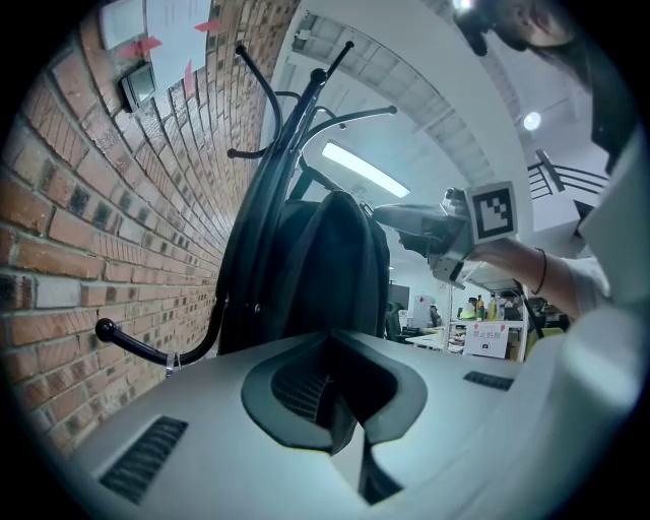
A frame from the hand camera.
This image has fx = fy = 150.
- How far back from the lens is point [291, 264]?
- 175 mm
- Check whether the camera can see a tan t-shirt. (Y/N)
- N
- Compared with point [374, 290], is point [272, 168] closer to the camera? (Y/N)
- N
- Tell me if the backpack is nearer to the camera than 100 mm. (Y/N)
Answer null if you can't see it.
- N
